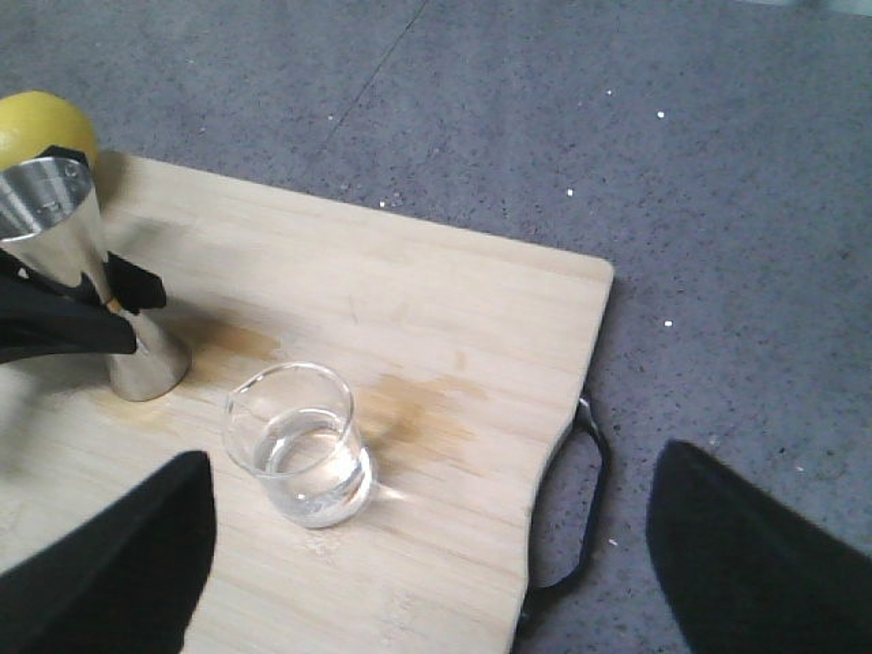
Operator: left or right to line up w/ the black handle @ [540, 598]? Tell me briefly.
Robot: Should be right.
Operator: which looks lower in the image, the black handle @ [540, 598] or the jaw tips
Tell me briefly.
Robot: In the image, the black handle @ [540, 598] appears lower than the jaw tips.
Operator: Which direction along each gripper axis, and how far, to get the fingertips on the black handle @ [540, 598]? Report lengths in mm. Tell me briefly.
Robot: Move 40 millimetres right, 127 millimetres down and 108 millimetres forward.
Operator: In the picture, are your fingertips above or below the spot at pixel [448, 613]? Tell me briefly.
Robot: In the picture, the fingertips are above the spot at pixel [448, 613].
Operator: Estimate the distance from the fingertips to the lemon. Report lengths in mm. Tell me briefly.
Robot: Around 374 millimetres, I'd say.
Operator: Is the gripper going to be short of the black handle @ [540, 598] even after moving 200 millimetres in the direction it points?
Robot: No
